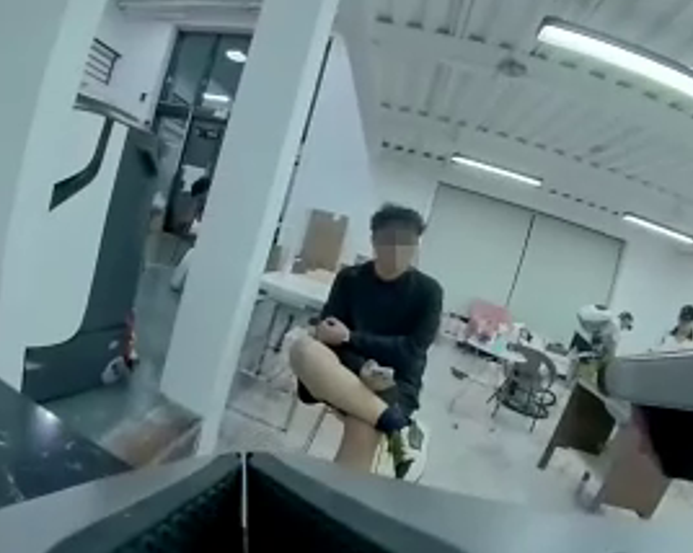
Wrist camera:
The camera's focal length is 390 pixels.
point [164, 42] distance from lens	20.3 feet.
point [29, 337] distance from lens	3.0 feet.
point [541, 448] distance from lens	10.4 feet.
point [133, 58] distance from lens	20.3 feet.
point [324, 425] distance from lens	7.8 feet.
